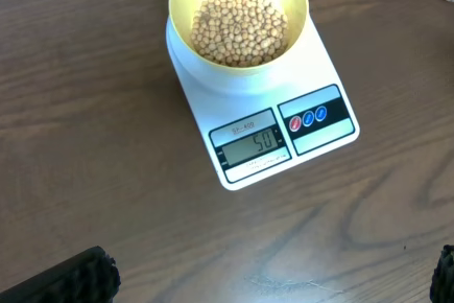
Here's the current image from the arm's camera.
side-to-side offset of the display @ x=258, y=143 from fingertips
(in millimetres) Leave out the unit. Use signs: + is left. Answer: 19
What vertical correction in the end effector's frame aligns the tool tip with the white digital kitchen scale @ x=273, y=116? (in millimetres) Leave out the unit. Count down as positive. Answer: 43
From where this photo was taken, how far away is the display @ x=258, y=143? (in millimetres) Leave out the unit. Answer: 331
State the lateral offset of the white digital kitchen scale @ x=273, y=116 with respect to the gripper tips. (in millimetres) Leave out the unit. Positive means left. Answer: 4
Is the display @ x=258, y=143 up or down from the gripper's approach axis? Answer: down
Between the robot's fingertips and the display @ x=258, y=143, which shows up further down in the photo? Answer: the robot's fingertips
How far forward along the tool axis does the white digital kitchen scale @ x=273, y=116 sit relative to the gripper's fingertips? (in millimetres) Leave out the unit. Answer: 246
